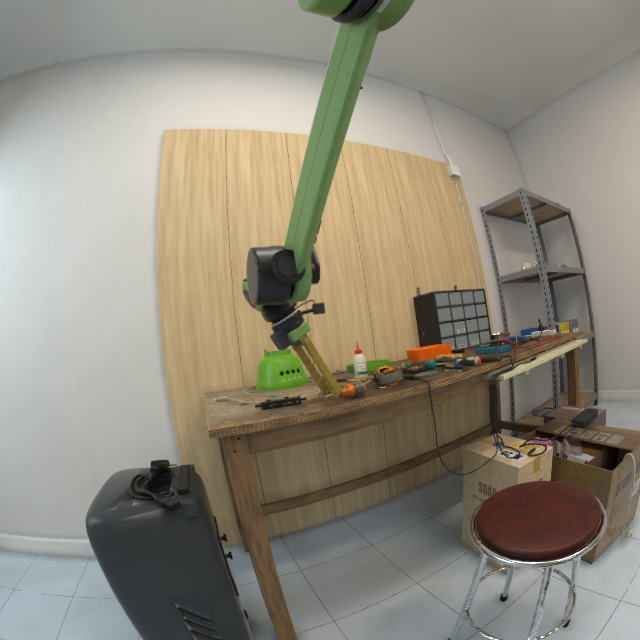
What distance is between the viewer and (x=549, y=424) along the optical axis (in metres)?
1.005

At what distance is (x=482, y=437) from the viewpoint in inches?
65.44

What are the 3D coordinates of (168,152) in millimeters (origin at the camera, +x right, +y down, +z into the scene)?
(-684, -756, 1167)

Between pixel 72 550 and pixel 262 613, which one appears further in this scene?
pixel 72 550

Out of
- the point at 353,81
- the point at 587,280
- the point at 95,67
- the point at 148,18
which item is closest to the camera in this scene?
the point at 353,81

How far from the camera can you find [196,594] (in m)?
0.434

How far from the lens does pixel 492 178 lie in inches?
81.07

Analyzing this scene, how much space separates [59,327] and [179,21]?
1664 mm

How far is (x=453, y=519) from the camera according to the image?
3.501 ft

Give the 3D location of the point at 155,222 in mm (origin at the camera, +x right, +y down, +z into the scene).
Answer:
(-685, -406, 1144)

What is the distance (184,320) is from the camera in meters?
1.138

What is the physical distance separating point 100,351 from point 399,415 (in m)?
1.090

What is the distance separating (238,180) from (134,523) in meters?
1.316

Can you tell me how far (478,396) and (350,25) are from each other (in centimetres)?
186.6

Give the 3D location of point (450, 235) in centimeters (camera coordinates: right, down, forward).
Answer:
(78.1, -50.6, 172.7)

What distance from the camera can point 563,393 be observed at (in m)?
2.050

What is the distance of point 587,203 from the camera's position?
1.763 m

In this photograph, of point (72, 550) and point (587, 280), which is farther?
point (587, 280)

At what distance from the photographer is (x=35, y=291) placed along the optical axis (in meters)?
0.914

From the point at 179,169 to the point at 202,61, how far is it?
824 millimetres

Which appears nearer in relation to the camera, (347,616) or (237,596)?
(237,596)

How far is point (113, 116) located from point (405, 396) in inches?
68.49

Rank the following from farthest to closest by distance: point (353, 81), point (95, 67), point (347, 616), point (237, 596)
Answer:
point (95, 67) > point (347, 616) > point (237, 596) > point (353, 81)
